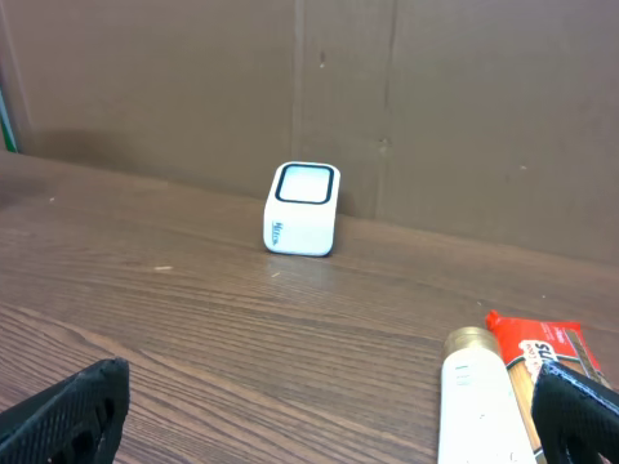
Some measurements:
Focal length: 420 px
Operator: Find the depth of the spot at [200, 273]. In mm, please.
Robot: about 493 mm
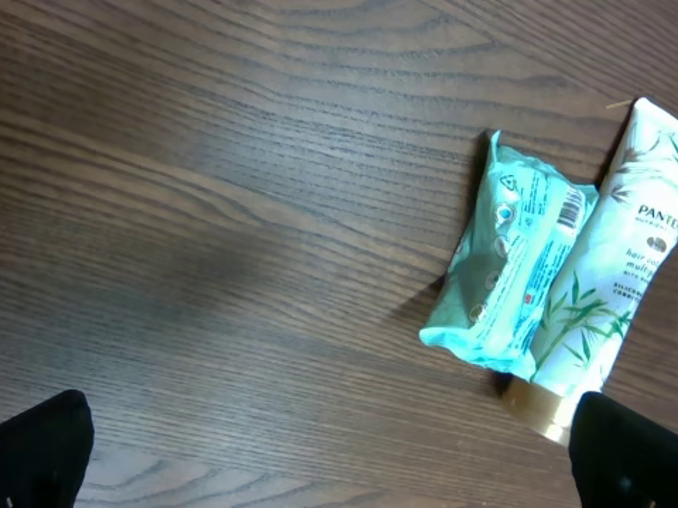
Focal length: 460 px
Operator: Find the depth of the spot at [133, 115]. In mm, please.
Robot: about 215 mm
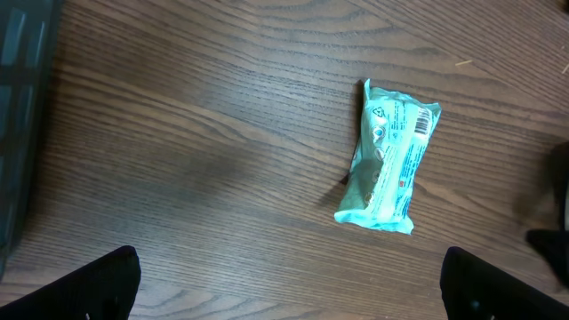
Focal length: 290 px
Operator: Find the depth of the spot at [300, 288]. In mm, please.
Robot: about 289 mm
